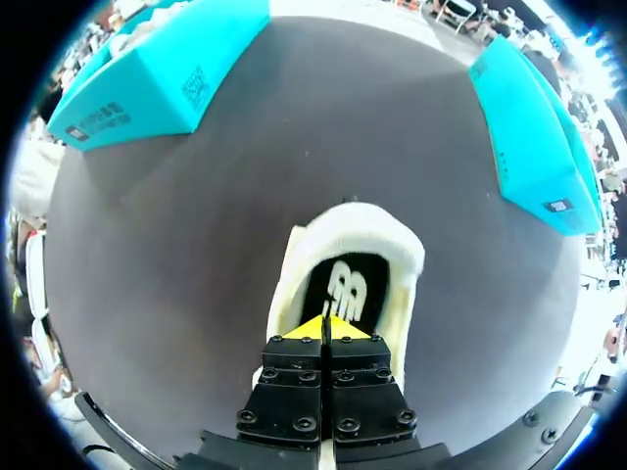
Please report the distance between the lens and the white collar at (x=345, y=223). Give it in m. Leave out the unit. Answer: 0.101
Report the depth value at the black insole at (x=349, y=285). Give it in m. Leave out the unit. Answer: 0.135
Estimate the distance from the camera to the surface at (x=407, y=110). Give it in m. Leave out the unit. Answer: 0.208
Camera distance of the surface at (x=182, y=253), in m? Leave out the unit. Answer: 0.171
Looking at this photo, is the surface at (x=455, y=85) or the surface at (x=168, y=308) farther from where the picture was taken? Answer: surface at (x=455, y=85)
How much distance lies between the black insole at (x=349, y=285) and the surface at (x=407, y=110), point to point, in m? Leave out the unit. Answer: 0.225
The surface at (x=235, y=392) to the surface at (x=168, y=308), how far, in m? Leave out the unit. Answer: 0.118
